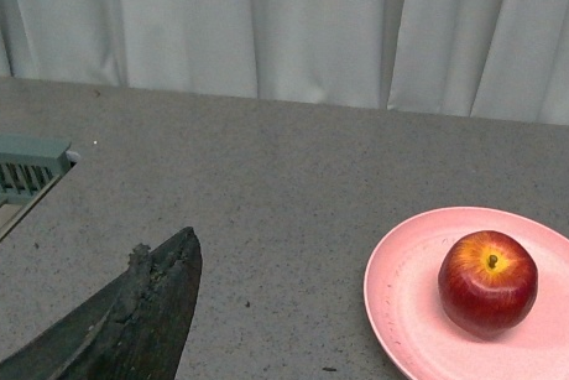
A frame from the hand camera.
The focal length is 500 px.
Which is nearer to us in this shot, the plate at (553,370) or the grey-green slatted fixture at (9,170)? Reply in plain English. The plate, I think.
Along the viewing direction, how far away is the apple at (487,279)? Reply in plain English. Roughly 37.9 cm.
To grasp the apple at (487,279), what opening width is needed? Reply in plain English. Somewhere near 7.6 cm.
